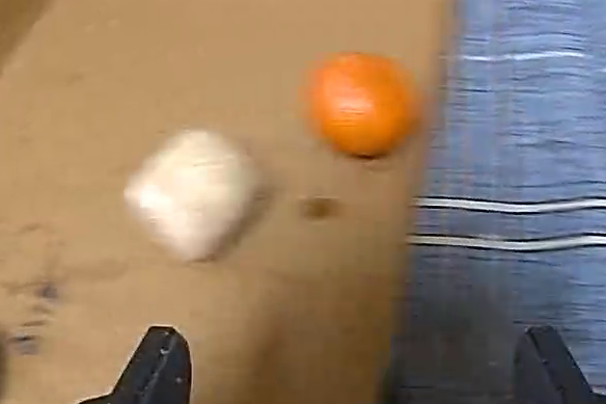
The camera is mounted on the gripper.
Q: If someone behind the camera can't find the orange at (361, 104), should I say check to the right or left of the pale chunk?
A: Right.
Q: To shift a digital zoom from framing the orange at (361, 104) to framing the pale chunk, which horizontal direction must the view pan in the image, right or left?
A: Left.
